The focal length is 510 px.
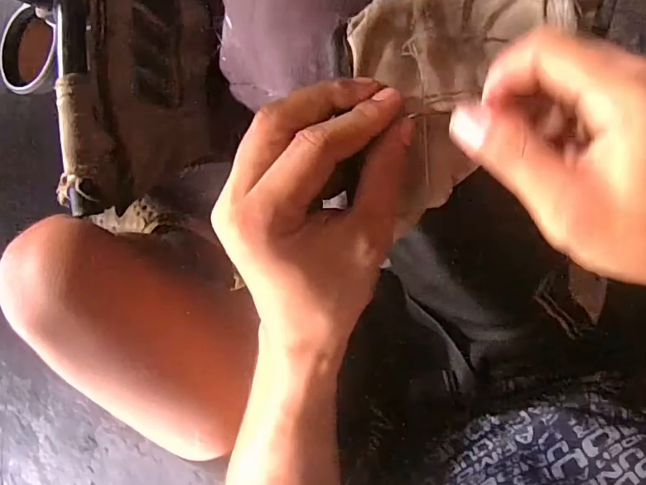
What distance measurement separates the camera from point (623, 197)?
161 mm

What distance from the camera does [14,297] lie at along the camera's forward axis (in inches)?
11.07

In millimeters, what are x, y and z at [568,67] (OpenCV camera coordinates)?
(91, -66, 166)

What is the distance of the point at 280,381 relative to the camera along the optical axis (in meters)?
0.27

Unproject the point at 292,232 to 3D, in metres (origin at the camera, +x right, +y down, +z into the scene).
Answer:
(-0.012, -0.004, 0.209)

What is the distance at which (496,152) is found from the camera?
18.9cm

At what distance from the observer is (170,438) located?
1.078ft

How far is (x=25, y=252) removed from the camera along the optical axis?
0.29m

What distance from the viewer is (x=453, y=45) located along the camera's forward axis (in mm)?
240

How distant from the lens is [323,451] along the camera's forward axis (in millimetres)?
293

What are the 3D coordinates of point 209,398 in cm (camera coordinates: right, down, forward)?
(-7.5, 10.0, 31.3)

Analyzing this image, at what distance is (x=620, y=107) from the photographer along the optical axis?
15.6 centimetres
